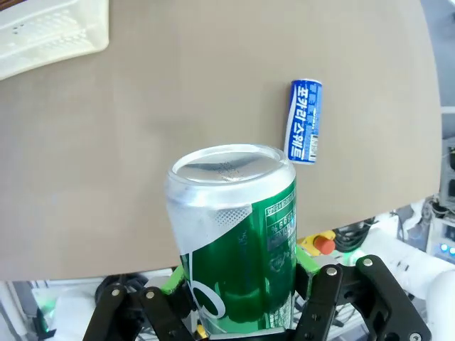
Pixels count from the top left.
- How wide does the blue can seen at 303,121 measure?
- 0.051 m
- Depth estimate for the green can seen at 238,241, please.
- 0.092 m
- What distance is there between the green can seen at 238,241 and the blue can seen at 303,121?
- 0.327 m
